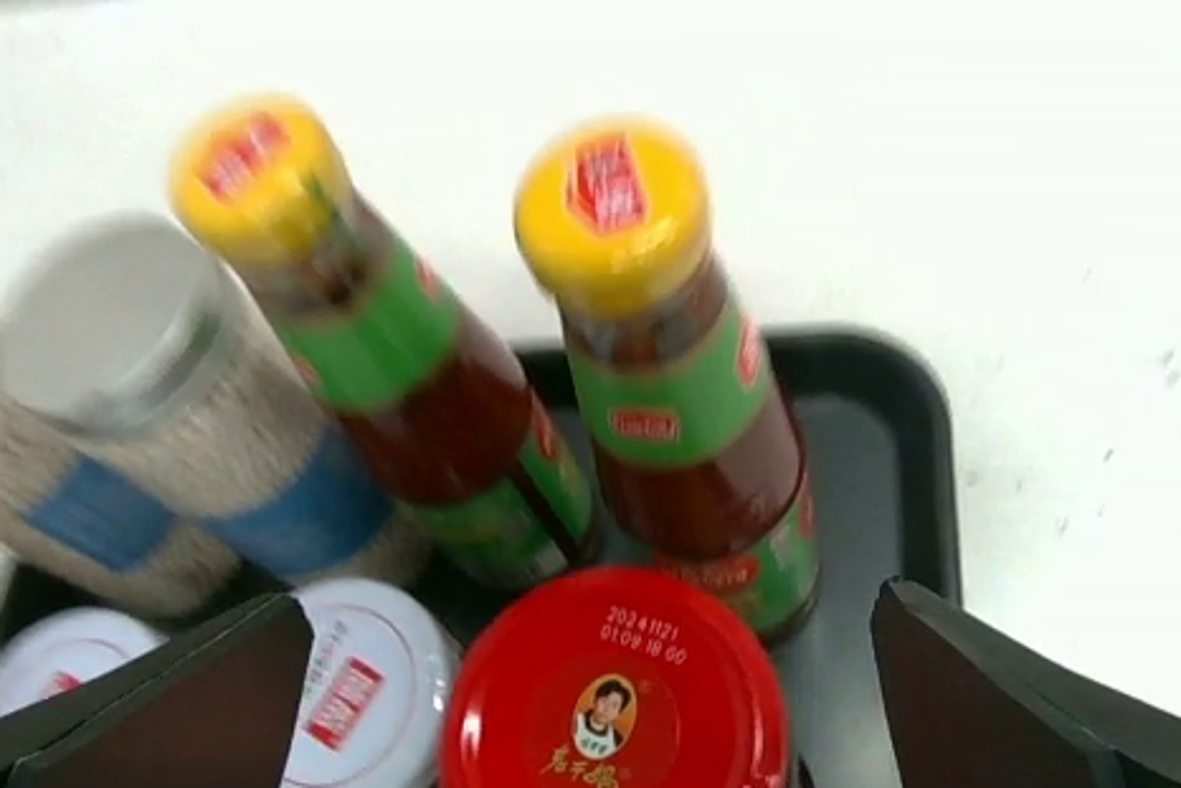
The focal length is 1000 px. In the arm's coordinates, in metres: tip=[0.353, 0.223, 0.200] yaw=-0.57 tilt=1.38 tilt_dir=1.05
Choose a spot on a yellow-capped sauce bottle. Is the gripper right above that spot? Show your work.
Yellow-capped sauce bottle: pixel (698, 439)
Spot straight below the gripper: (648, 696)
Gap right in the image ~ 0.012 m
Gap up in the image ~ 0.052 m
Image right, in the arm's axes = (cos(yaw), sin(yaw)) = (cos(-0.57), sin(-0.57)) = (0.842, -0.540)
Image up, in the arm's axes = (-sin(yaw), cos(yaw)) = (0.540, 0.842)
Move = gap right * image right + gap up * image up = 0.012 * (0.842, -0.540) + 0.052 * (0.540, 0.842) = (0.038, 0.037) m
New position = tip + move = (0.353, 0.223) + (0.038, 0.037) = (0.391, 0.260) m
Length of the move = sqrt(0.038**2 + 0.037**2) = 0.053 m
Lined up (within 0.02 m)? 0.053 >= 0.02, so no
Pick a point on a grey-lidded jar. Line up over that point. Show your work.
Grey-lidded jar: pixel (140, 348)
Spot straight below the gripper: (648, 696)
Gap right in the image ~ -0.114 m
Gap up in the image ~ 0.086 m
Image right, in the arm's axes = (cos(yaw), sin(yaw)) = (cos(-0.57), sin(-0.57)) = (0.842, -0.540)
Image up, in the arm's axes = (-sin(yaw), cos(yaw)) = (0.540, 0.842)
Move = gap right * image right + gap up * image up = -0.114 * (0.842, -0.540) + 0.086 * (0.540, 0.842) = (-0.050, 0.134) m
New position = tip + move = (0.353, 0.223) + (-0.050, 0.134) = (0.303, 0.357) m
Length of the move = sqrt((-0.050)**2 + 0.134**2) = 0.143 m
Lined up before the move (within 0.02 m)? 0.143 >= 0.02, so no
